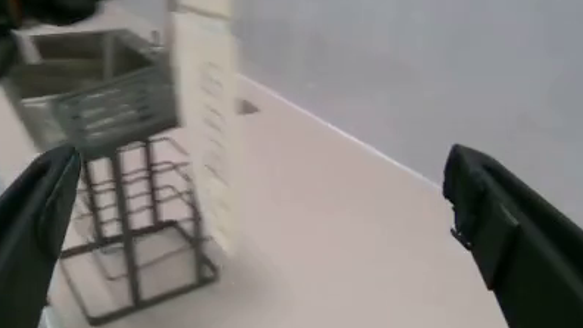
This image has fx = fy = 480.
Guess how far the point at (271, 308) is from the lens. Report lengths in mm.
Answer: 493 mm, roughly.
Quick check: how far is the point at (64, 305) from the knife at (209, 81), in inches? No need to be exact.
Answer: approx 14 in
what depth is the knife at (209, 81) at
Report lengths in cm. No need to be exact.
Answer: 21 cm, roughly.
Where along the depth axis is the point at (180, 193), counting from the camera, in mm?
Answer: Maybe 644 mm.
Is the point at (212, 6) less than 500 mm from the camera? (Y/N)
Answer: Y
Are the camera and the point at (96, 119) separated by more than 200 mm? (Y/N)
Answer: Y
